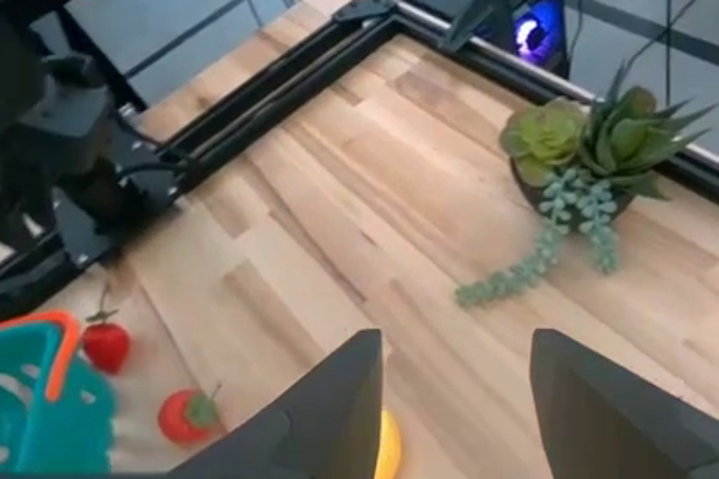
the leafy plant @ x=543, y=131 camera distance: 16.3 in
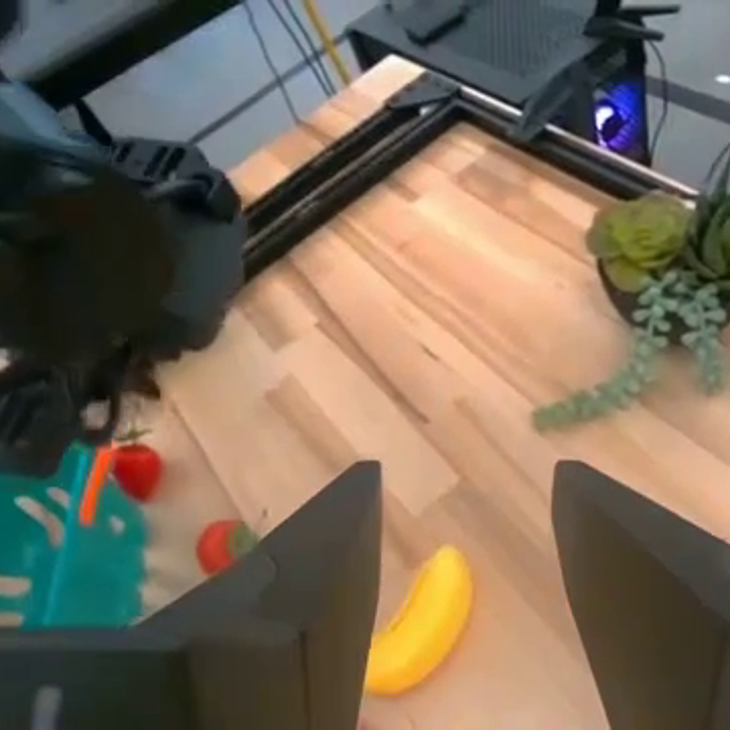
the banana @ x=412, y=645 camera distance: 14.0 in
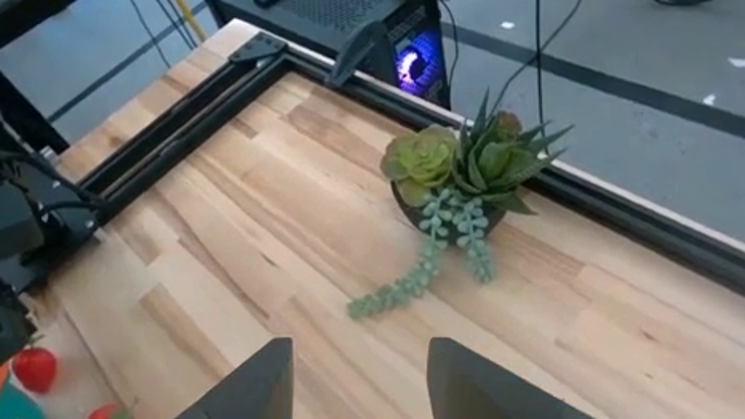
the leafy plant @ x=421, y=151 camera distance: 16.3 in
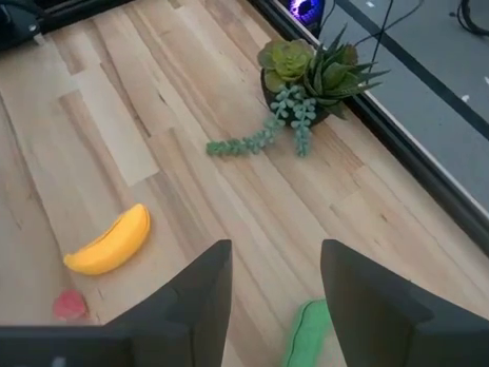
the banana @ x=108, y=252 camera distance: 13.2 in
